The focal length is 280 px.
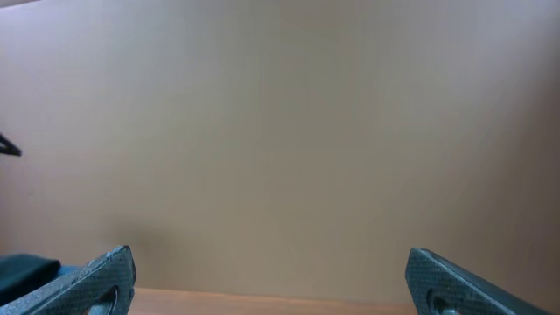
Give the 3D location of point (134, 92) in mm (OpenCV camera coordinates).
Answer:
(-337, -151, 665)

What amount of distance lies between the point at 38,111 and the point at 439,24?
955 mm

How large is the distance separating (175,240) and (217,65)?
426 millimetres

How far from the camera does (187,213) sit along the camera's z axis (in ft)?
2.214

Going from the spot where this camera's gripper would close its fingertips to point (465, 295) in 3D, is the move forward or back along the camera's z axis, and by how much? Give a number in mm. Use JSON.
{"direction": "back", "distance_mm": 27}

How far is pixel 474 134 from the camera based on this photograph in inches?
20.72

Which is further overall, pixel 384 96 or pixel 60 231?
pixel 60 231

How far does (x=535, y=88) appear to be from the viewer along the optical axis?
0.497 metres

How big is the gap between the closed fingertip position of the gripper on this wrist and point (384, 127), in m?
0.518

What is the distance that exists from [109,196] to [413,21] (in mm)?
789

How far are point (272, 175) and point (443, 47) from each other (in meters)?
0.411

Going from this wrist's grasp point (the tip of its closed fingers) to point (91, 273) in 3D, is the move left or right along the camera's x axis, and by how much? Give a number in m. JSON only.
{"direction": "left", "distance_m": 0.048}

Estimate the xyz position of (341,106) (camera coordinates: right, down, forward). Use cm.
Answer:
(12.9, -10.1, 57.1)

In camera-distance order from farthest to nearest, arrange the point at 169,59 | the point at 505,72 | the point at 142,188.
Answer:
the point at 142,188
the point at 169,59
the point at 505,72

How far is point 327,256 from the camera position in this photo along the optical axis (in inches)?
24.18

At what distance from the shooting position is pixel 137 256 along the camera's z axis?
28.33 inches

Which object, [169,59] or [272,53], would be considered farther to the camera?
[169,59]

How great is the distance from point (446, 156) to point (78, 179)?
0.864 meters

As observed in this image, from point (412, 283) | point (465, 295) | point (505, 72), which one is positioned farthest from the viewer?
point (505, 72)

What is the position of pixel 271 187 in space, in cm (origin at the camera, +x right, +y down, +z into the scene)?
(-1.2, 6.8, 62.3)

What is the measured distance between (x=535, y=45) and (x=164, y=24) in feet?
2.360

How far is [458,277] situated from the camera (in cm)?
7.2

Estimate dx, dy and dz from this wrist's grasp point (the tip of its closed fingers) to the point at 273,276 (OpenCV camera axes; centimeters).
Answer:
(-0.9, 23.8, 55.2)

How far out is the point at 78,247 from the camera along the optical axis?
2.486 feet

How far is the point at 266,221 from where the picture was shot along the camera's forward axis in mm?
635

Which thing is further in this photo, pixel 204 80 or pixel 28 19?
pixel 28 19

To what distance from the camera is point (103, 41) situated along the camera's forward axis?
66.5 cm
